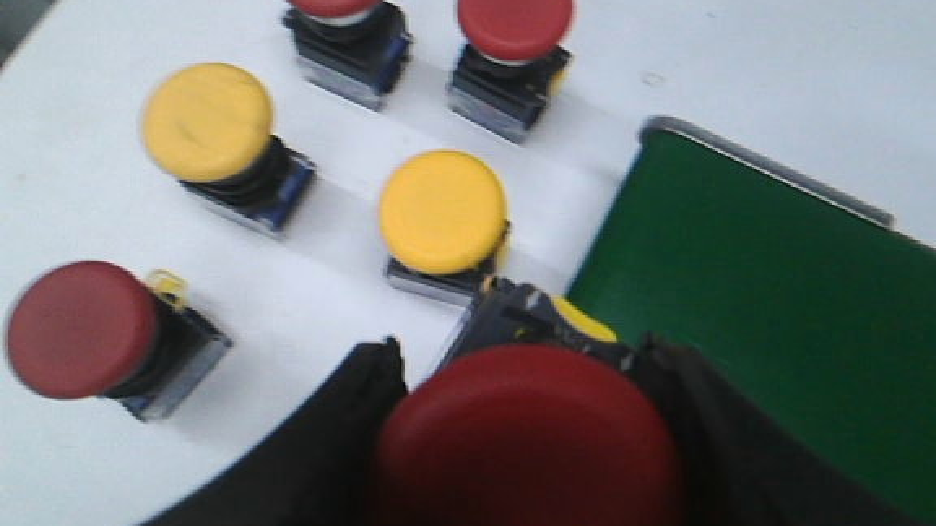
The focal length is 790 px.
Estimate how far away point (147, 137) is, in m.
0.234
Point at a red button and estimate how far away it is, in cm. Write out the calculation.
Location: (85, 323)
Opposite edges: (82, 262), (82, 396)
Size in pixels = 396 - 262 = 134 px
True size ≈ 3.7 cm
Distance = focal length * true size / size in pixels = 790 * 3.7 / 134 = 21.8 cm
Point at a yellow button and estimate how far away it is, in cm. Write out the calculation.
Location: (207, 120)
Opposite edges: (143, 123), (272, 123)
Size in pixels = 272 - 143 = 129 px
True size ≈ 3.6 cm
Distance = focal length * true size / size in pixels = 790 * 3.6 / 129 = 22.0 cm
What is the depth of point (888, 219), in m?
0.245
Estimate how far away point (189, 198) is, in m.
0.305
